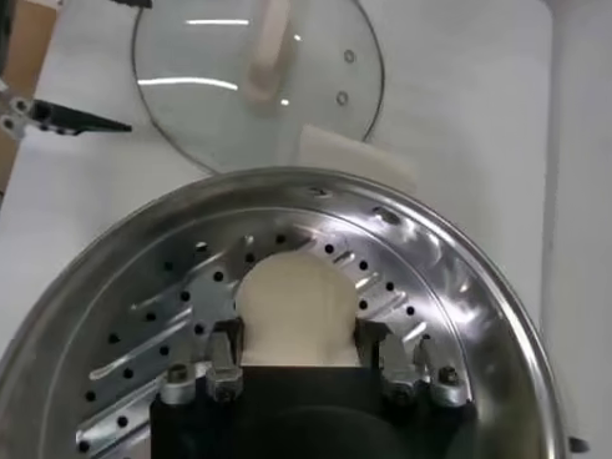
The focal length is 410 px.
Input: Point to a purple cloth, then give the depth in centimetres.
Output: I'd need a view that shows the purple cloth, and this one doesn't.
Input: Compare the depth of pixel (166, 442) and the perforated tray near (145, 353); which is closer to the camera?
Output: pixel (166, 442)
